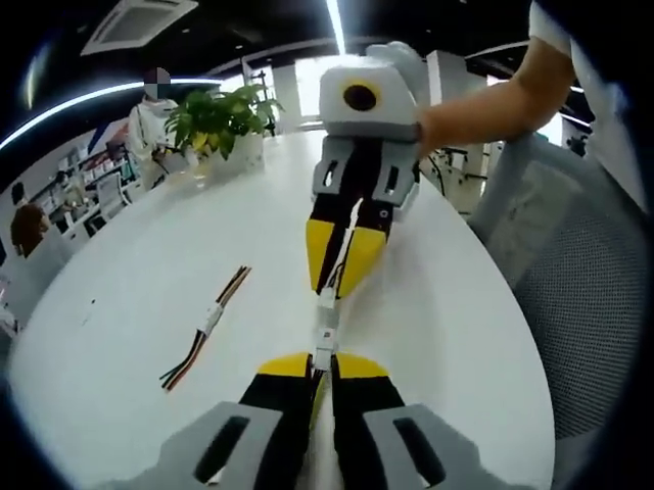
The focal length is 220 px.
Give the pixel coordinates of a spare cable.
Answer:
[205,331]

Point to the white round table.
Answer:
[124,265]

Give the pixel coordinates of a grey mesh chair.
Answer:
(581,296)

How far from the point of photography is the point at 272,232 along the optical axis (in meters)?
0.295

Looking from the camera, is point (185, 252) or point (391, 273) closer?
point (391, 273)

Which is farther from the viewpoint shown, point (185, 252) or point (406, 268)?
point (185, 252)

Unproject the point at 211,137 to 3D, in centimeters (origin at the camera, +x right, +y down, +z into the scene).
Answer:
(-30.9, -32.4, 47.1)

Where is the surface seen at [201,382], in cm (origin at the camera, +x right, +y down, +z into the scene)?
(-9.6, 10.0, 12.8)

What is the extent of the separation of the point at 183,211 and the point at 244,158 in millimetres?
269

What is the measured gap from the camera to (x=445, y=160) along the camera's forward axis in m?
3.036

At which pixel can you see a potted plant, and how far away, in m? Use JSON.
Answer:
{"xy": [220, 113], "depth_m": 0.476}

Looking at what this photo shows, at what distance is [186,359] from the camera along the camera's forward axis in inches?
5.58

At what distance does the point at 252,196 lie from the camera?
0.423m

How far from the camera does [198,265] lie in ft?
0.821

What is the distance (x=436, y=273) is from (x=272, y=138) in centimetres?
167.2

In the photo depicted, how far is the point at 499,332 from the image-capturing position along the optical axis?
13.2cm

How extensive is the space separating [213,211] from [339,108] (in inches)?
13.84

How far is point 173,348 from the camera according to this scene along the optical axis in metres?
0.151

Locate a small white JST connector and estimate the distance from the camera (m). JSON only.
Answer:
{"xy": [325, 346], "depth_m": 0.127}

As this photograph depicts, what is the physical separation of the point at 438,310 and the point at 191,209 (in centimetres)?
50.9

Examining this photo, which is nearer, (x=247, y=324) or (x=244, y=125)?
(x=247, y=324)

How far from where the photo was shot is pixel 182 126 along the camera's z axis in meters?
0.471
